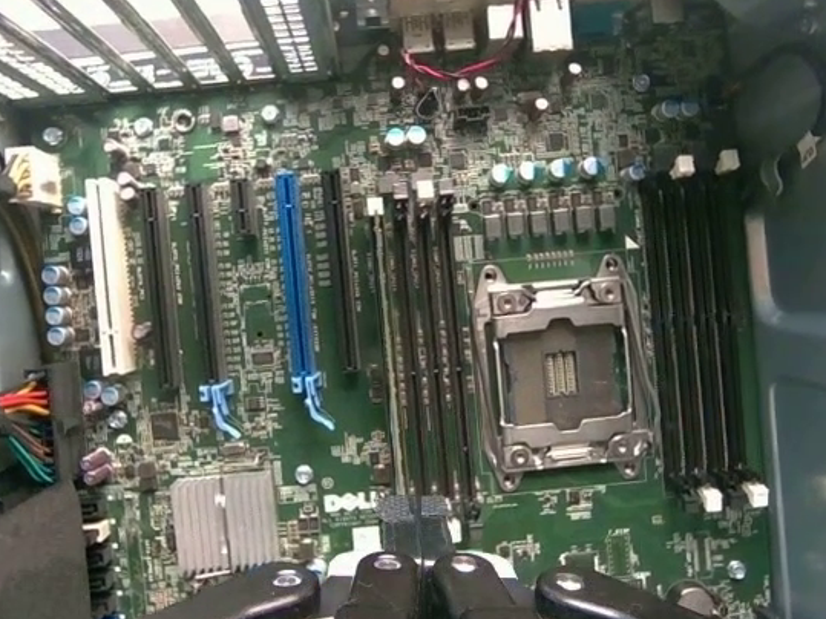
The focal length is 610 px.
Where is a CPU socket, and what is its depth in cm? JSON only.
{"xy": [557, 351], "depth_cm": 27.5}
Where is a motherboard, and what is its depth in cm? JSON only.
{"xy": [342, 298], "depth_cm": 26.8}
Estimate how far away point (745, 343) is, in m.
0.278
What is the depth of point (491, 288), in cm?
27.6
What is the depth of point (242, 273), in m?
0.277
